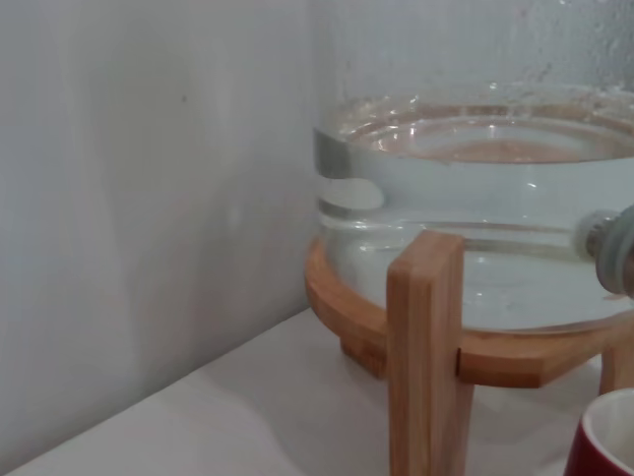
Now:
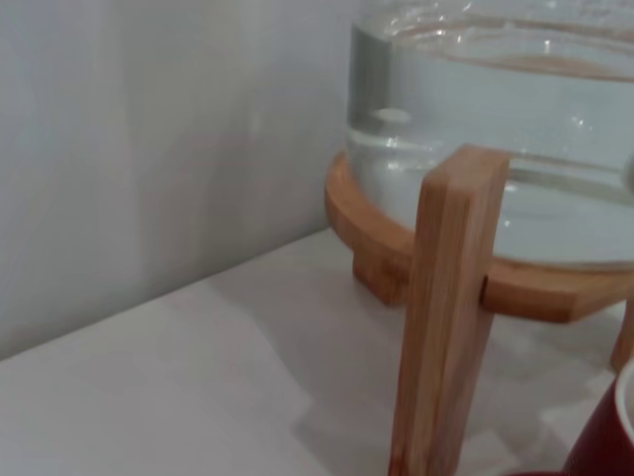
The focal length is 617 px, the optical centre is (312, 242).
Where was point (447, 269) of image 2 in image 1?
[419, 348]
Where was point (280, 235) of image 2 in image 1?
[267, 316]
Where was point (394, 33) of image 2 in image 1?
[352, 132]
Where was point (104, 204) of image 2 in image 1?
[94, 307]
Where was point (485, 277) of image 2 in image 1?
[458, 350]
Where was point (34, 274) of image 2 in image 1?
[29, 382]
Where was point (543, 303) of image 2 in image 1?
[513, 370]
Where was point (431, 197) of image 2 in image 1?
[396, 285]
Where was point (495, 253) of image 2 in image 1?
[464, 326]
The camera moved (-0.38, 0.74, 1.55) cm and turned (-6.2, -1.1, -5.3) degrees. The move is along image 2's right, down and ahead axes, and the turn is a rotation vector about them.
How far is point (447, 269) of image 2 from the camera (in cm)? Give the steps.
Match in image 1: (419, 348)
Lens distortion: small
Without the rotation = (419, 348) rotated by (6.2, 1.1, 5.3) degrees = (423, 290)
Disparity in x = 423 - 447 = -24 px
Pixels from centre = 423 - 312 = 111 px
Depth = (focal length * move right - pixels from centre * move ahead) / disparity = (617 * (-0.38) - 111 * 1.55) / (-24) = (-234.46 - 172.05) / (-24) = -406.51 / (-24) = 16.9 cm
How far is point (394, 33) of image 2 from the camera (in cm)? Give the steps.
Match in image 1: (352, 132)
Lens distortion: small
Without the rotation = (352, 132) rotated by (6.2, 1.1, 5.3) degrees = (378, 66)
Disparity in y = 66 - 33 = 33 px
Pixels from centre = 66 - 242 = -176 px
Depth = (focal length * move down - pixels from centre * move ahead) / disparity = (617 * 0.74 - (-176) * 1.55) / 33 = (456.58 - (-272.8)) / 33 = 729.38 / 33 = 22.1 cm
